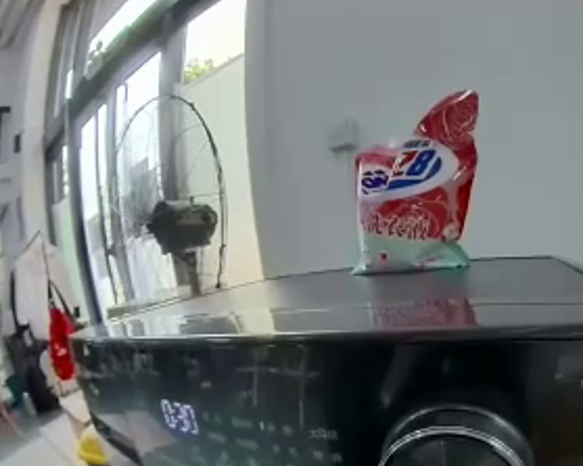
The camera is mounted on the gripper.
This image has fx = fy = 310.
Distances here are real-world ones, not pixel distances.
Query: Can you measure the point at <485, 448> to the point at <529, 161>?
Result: 83.5 cm
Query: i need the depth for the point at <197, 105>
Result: 196.0 cm
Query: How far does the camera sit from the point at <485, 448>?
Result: 7.3 cm
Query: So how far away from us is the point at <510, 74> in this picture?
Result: 70.7 cm
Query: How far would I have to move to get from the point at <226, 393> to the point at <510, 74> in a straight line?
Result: 94.6 cm
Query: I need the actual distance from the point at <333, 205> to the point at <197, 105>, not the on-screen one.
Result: 132.0 cm
